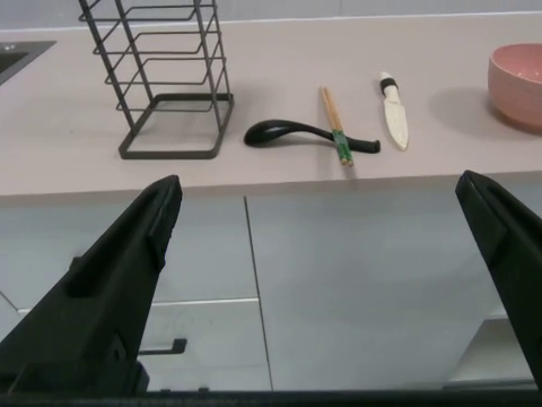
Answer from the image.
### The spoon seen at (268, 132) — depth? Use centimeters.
44.3 centimeters.

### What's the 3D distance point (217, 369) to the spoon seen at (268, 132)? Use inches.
19.6 inches.

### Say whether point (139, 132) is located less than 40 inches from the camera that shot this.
Yes.

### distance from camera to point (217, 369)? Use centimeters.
71.7 centimeters.

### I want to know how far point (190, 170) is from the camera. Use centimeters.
42.5 centimeters.

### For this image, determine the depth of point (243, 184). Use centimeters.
40.1 centimeters.

